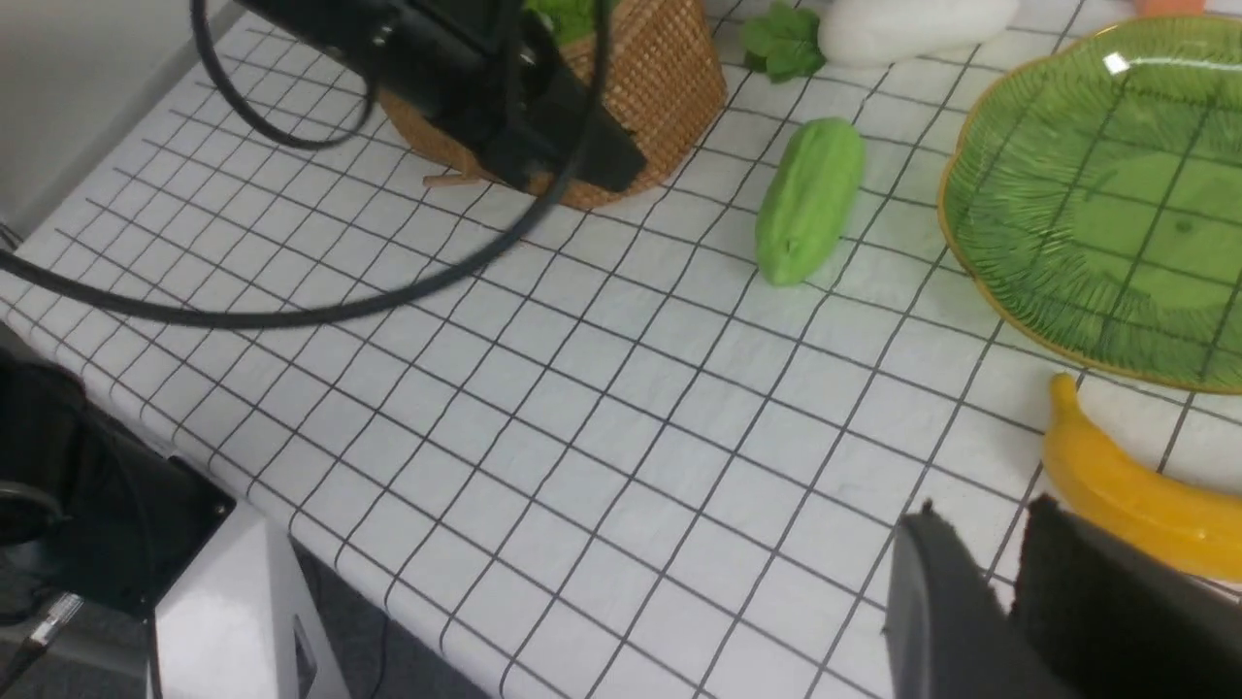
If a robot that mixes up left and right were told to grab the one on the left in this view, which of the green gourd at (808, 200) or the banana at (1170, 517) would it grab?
the banana
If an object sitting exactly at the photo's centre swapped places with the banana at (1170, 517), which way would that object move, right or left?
right
